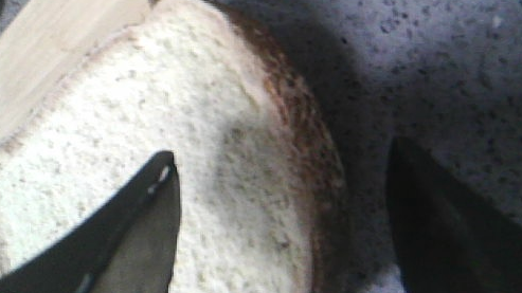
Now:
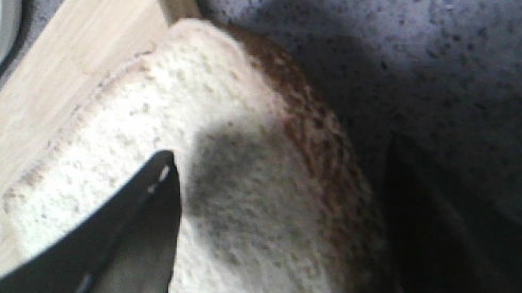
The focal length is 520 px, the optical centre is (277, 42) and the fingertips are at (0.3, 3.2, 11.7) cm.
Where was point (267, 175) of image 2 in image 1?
[247, 126]
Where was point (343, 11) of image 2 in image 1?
out of view
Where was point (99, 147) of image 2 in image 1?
[83, 112]
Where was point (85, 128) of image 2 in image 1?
[69, 95]
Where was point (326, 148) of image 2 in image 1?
[297, 103]
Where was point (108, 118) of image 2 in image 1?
[94, 85]
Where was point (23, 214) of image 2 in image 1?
[0, 180]
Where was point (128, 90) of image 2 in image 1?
[115, 58]
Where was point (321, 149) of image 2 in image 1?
[293, 103]
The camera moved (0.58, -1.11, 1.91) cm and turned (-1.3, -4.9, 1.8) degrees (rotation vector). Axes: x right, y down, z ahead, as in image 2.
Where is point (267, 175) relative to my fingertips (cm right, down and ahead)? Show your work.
In image 1: (247, 126)
Lens distortion: small
Corrected for the turn = (247, 126) rotated by (1.3, 4.9, -1.8) degrees = (294, 114)
Parallax in y = 114 − 175 = -61 px
Pixels from centre = 114 − 42 = 72 px
Depth = (focal length × move down − pixels from centre × move ahead) ÷ parallax = (520 × (-1.11) − 72 × 1.91) ÷ (-61) = (-577.2 − 137.52) ÷ (-61) = -714.72 ÷ (-61) = 11.7 cm
Right of the camera = (x − centre x) × depth ÷ focal length = (267 − 277) × 11.7 ÷ 520 = -0.2 cm
Down from the camera = (y − centre y) × depth ÷ focal length = (175 − 42) × 11.7 ÷ 520 = 3.0 cm
Offset = (right, down, depth) − fingertips = (-0.2, 3.0, 11.7) − (0.3, 3.2, 11.7) = (-0.5, -0.2, 0.0) cm
Between the fingers? yes
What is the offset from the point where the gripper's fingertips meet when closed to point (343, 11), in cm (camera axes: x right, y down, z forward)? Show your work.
In image 1: out of view, so can't triangulate
Depth by eye ≈ 14.4 cm
Right of the camera = (x − centre x) × depth ÷ focal length = (343 − 277) × 14.4 ÷ 520 = 1.8 cm
Down from the camera = (y − centre y) × depth ÷ focal length = (11 − 42) × 14.4 ÷ 520 = -0.9 cm
Offset = (right, down, depth) − fingertips = (1.8, -0.9, 14.4) − (0.3, 3.2, 11.7) = (1.5, -4.1, 2.7) cm
Between the fingers? no
